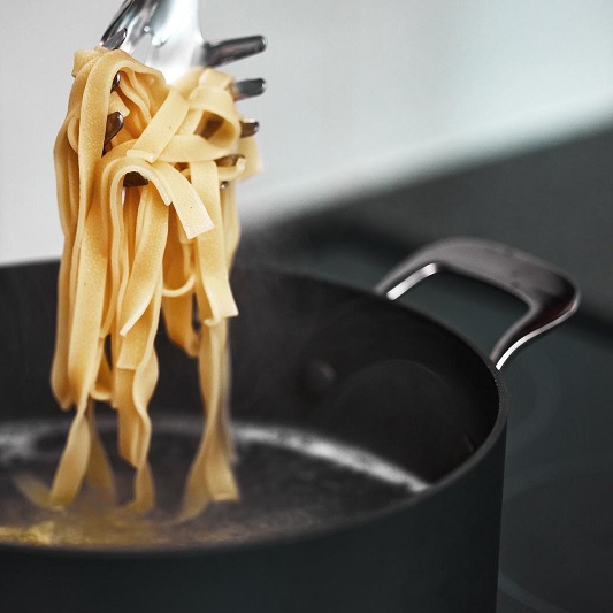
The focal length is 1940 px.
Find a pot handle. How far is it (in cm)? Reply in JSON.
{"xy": [497, 274], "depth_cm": 69.9}
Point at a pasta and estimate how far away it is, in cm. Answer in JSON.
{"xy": [145, 265], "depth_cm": 64.1}
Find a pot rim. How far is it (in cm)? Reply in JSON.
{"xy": [127, 553], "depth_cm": 51.2}
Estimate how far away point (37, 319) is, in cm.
72.1
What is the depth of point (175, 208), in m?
0.63
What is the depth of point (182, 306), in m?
0.68
